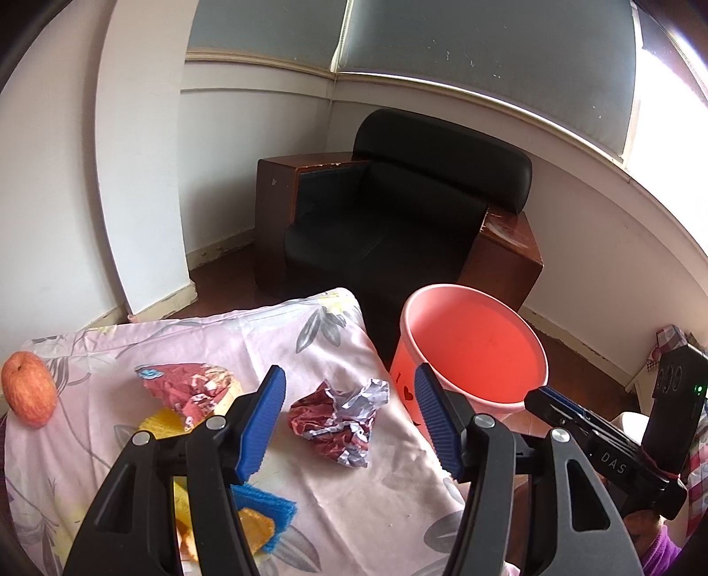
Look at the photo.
Depth of the flowered cloth near (x=310, y=336) from the viewer (millimeters)? Leave out the unit.

320

Is it the pink bin near (x=475, y=350) or the point at (x=238, y=457) that's closer to the camera?

point at (x=238, y=457)

The point at (x=288, y=452) farther than the worktop near (x=362, y=523) by (millimeters)? Leave out the unit.

43

The crumpled foil wrapper near (x=338, y=420) further away than the point at (x=229, y=281)?

no

Of the point at (x=314, y=200) and the point at (x=292, y=471), is the latter farther from the camera?

no

Depth estimate for the point at (x=351, y=452), please. Use millimeters. Leave out the unit.

202

Measure how far the point at (x=229, y=281) and the point at (x=163, y=249) are from each other. Use millimeters. Leave out the unit.

378

What's the distance from my viewpoint to the point at (x=163, y=249) (millimeters)? Leave out the unit.

764

